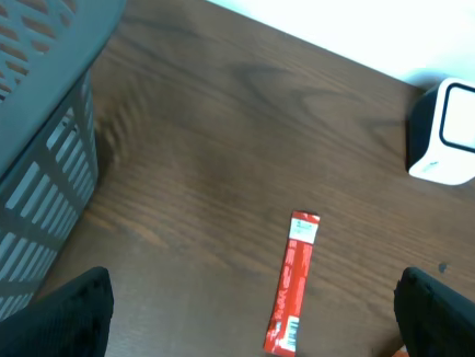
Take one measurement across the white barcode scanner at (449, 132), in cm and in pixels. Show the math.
Real size ≈ 13.9 cm
Endpoints: (443, 183), (456, 79)
Size in the image = √((456 − 443)² + (183 − 79)²) = 105 px
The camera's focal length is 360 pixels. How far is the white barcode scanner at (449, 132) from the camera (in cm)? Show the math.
Distance = focal length × real size ÷ size in the image = 360 × 13.9 ÷ 105 = 47.7 cm
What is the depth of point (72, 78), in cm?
13.9
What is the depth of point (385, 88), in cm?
54.5
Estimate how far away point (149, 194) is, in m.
0.404
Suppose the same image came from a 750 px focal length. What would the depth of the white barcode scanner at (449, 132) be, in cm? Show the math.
Distance = focal length × real size ÷ size in the image = 750 × 13.9 ÷ 105 = 99.3 cm
